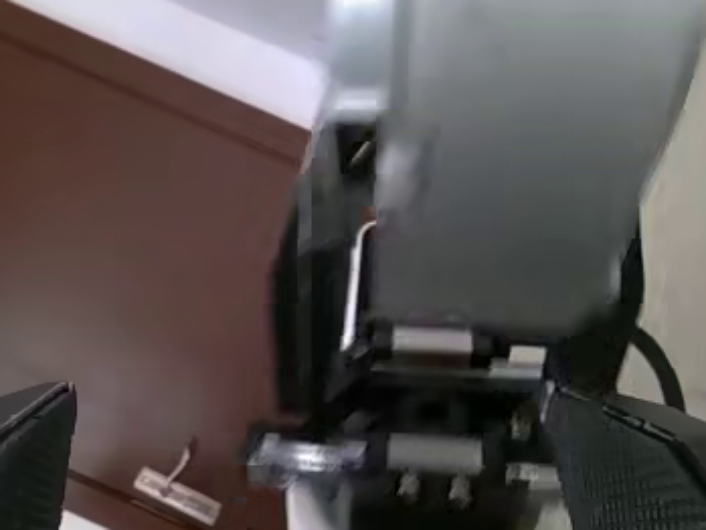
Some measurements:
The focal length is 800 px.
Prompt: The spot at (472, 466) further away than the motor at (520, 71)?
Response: yes

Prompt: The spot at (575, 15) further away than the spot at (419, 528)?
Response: no

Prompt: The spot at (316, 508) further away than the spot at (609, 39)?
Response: yes

